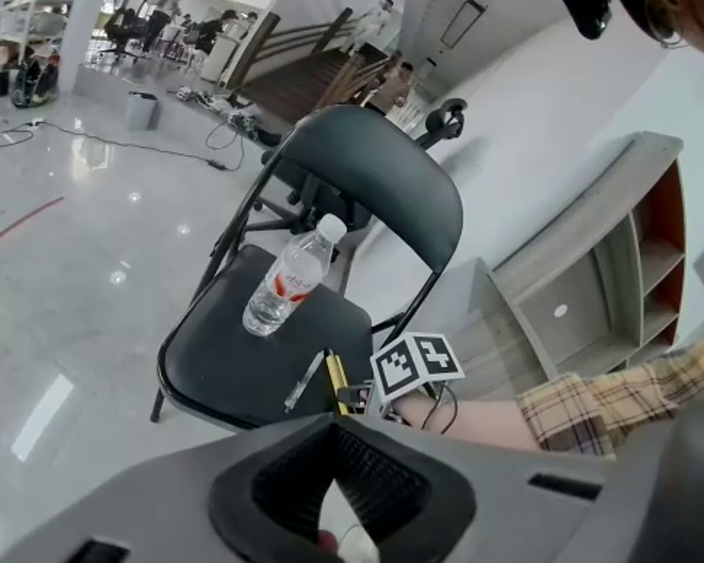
For this image, determine the depth of the spot at pixel (295, 186). In centimeters, please. Roughly is fine. Answer: About 97 centimeters from the camera.
For this image, determine the depth of the spot at pixel (444, 147). In centimeters, please. Roughly is fine. Answer: About 129 centimeters from the camera.
For this image, determine the depth of the spot at pixel (158, 267). In centimeters, please. Roughly is fine. Answer: About 69 centimeters from the camera.
